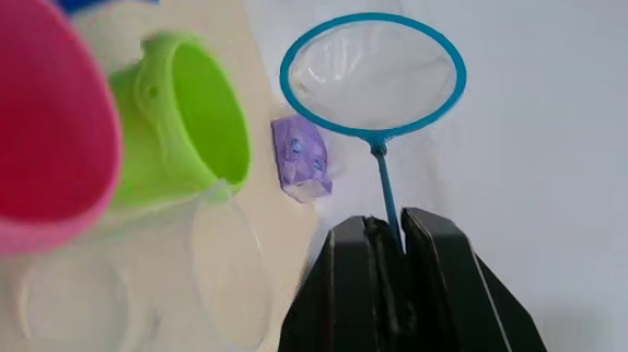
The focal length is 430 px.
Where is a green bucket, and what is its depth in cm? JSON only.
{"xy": [159, 98], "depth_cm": 21.3}
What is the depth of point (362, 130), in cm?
14.7
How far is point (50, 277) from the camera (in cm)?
21.8
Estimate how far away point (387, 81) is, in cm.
16.6
